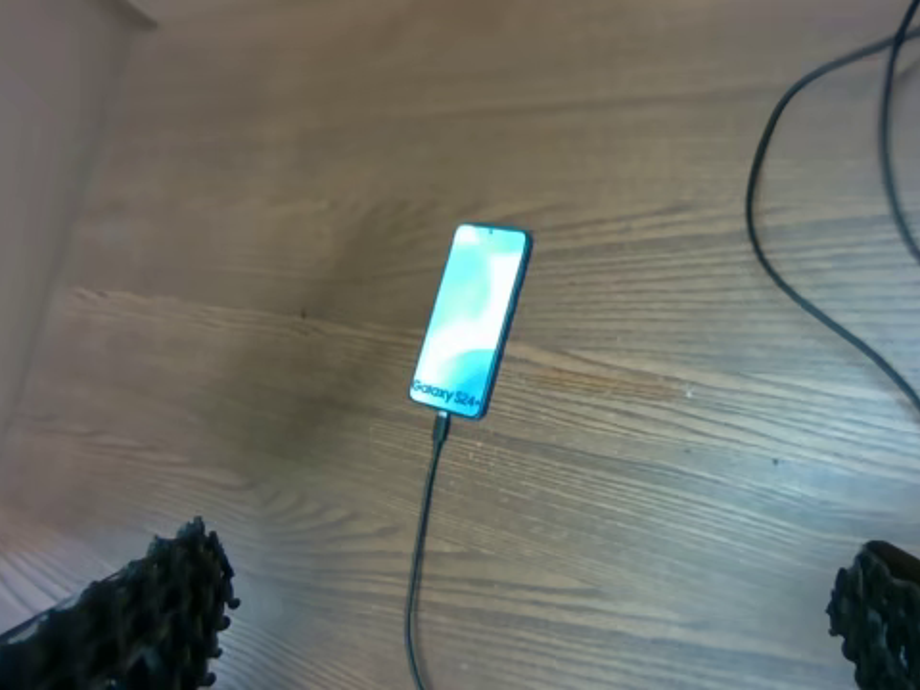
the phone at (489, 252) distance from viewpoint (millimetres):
522
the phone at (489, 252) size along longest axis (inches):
6.3
